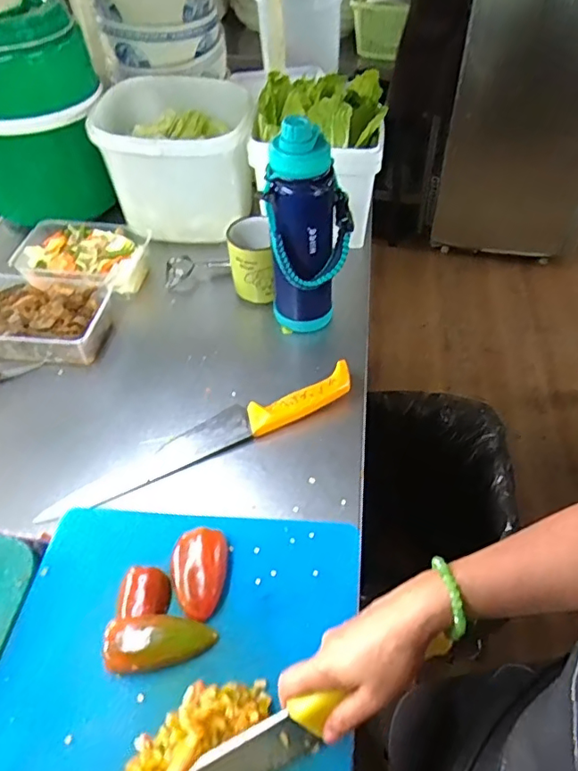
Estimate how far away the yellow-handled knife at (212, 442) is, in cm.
63.4
